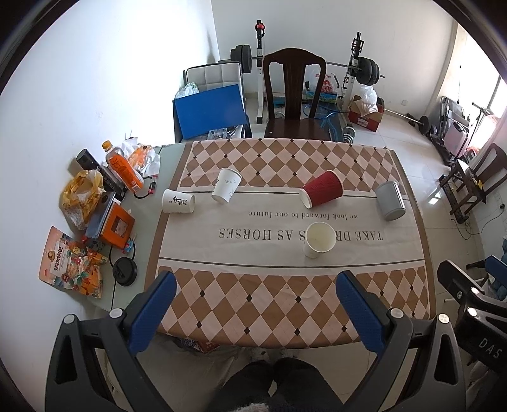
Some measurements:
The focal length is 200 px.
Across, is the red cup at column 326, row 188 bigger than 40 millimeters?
Yes
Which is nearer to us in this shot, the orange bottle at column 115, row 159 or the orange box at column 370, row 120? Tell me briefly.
the orange bottle
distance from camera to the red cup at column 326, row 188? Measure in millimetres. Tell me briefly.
Looks like 502 millimeters.
